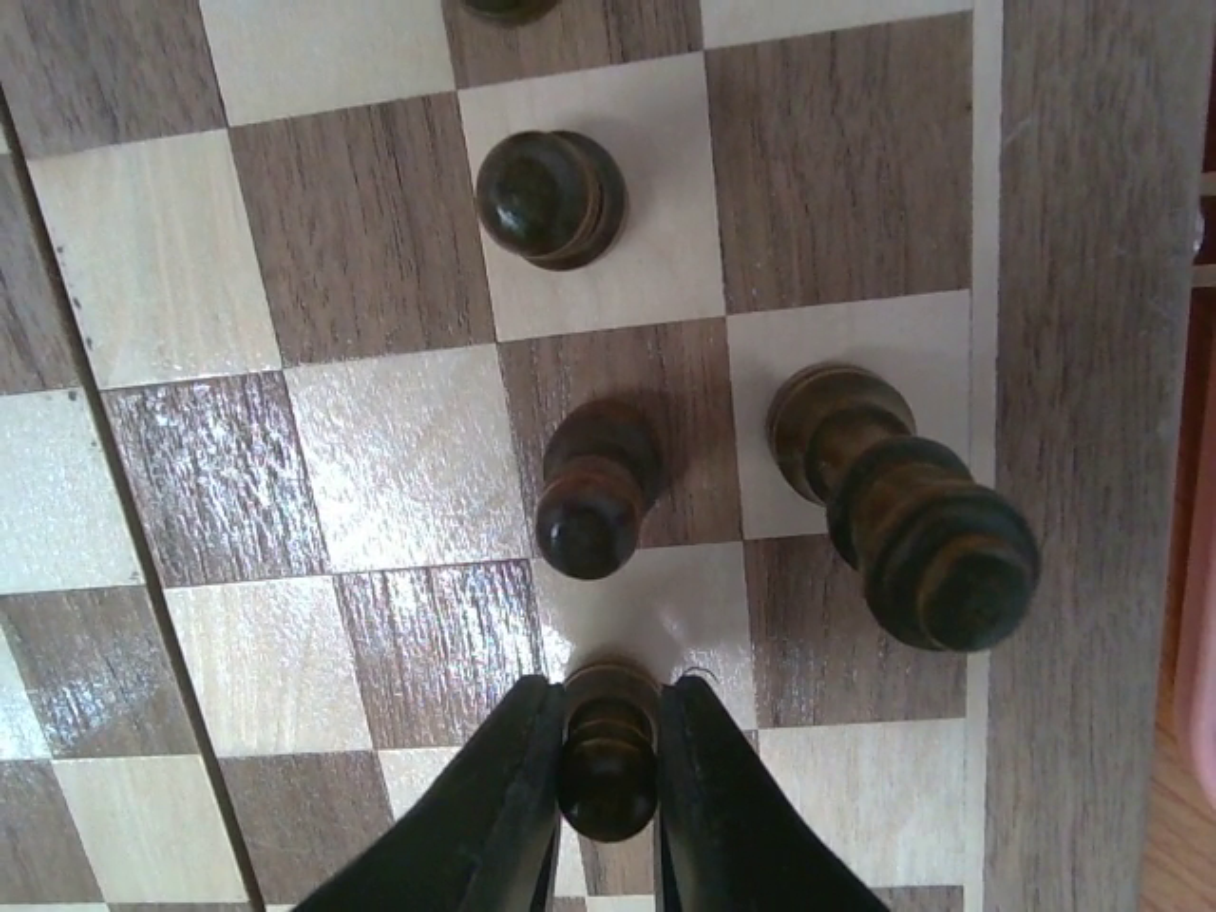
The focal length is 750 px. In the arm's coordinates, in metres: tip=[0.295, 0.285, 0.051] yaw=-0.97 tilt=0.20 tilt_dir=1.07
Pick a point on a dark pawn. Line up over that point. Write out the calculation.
Dark pawn: at (551, 189)
Spot straight below the gripper: (617, 718)
Offset right in the picture ≈ -0.005 m
Offset up in the picture ≈ 0.064 m
Picture right, in the arm's axes = (cos(yaw), sin(yaw)) = (cos(-0.97), sin(-0.97)) = (0.565, -0.825)
Picture up, in the arm's axes = (-sin(yaw), cos(yaw)) = (0.825, 0.565)
Move = offset right × picture right + offset up × picture up = -0.005 × (0.565, -0.825) + 0.064 × (0.825, 0.565) = (0.050, 0.040) m
Target = tip + move = (0.295, 0.285) + (0.050, 0.040) = (0.345, 0.325) m
Distance to move = √(0.050² + 0.040²) = 0.064 m
Lined up already (within 0.02 m)? 0.064 ≥ 0.02, so no
